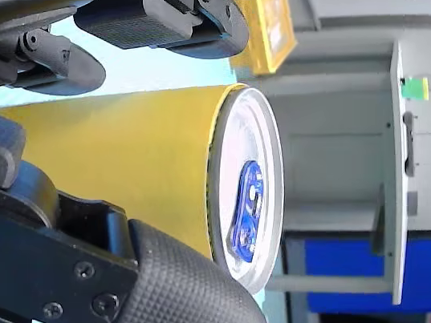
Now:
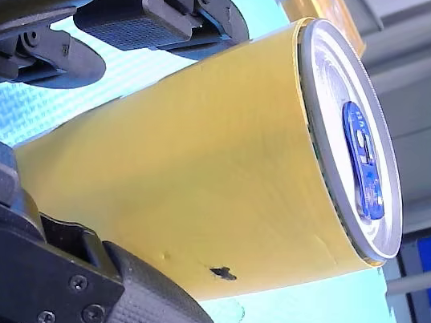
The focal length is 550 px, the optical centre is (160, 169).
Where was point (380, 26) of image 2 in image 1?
[316, 27]
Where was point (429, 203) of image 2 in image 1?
[326, 207]
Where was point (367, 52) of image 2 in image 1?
[297, 48]
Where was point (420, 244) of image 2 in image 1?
[308, 245]
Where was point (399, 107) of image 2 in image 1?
[315, 108]
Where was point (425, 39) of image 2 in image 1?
[360, 51]
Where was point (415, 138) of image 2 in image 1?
[325, 141]
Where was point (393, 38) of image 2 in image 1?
[327, 41]
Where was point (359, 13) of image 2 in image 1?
[299, 9]
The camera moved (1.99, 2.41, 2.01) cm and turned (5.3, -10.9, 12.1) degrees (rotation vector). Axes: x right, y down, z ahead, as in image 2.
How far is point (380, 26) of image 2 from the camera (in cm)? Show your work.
In image 1: (316, 27)
Lens distortion: too large to triangulate
Estimated depth ≈ 224.9 cm
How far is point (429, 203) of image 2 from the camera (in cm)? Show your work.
In image 1: (326, 207)
Lens distortion: too large to triangulate
Estimated depth ≈ 233.6 cm
